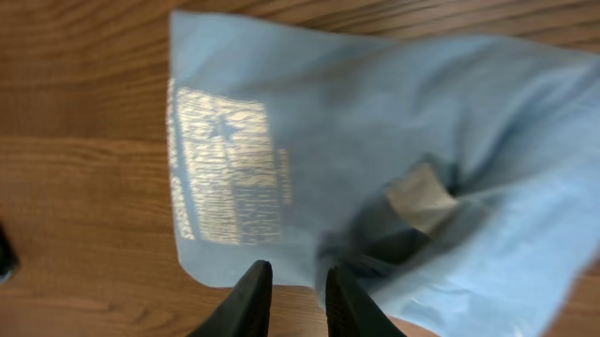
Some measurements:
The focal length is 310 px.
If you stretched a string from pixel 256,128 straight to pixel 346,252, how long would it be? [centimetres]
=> 9.9 cm.
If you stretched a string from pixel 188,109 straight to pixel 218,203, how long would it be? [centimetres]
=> 6.5 cm.
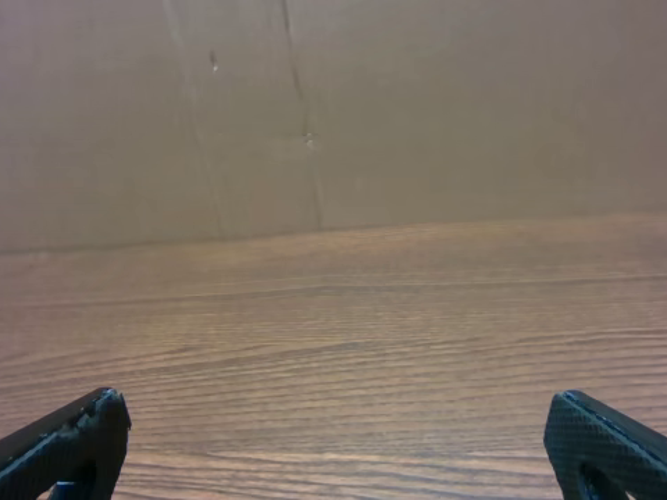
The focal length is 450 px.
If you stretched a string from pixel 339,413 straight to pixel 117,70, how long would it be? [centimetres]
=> 51.3 cm.
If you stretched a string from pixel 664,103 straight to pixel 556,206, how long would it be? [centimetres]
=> 16.4 cm.
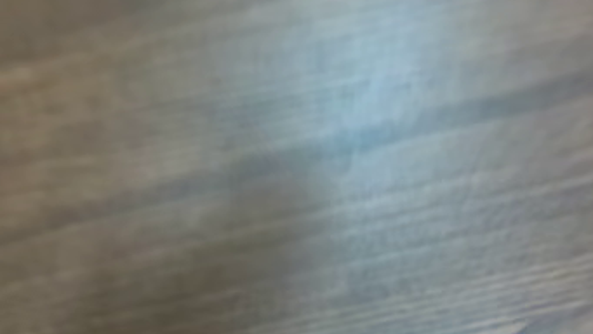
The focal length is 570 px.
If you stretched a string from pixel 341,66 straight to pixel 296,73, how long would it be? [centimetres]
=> 1.9 cm.
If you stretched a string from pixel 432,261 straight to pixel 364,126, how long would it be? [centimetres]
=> 6.1 cm.
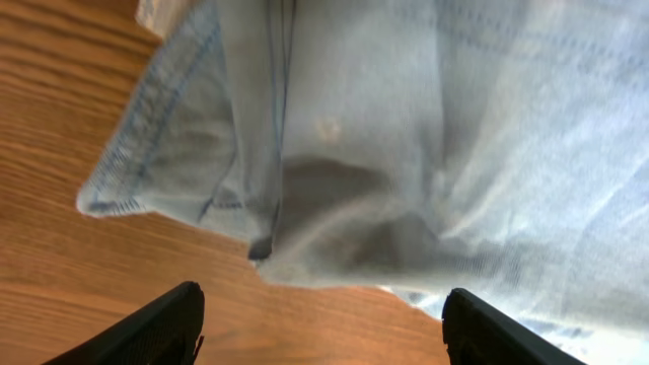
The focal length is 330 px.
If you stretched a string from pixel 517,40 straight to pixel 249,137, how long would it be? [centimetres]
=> 9.9 cm.
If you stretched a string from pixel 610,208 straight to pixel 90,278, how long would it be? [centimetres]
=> 26.0 cm.
